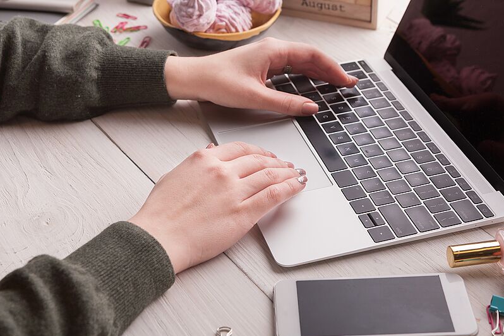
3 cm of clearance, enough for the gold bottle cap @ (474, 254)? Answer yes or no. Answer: Yes
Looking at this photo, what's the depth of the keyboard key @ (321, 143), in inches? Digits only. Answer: 30.5
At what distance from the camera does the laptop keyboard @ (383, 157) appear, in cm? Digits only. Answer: 75.7
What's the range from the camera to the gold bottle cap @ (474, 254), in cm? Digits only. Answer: 66.0
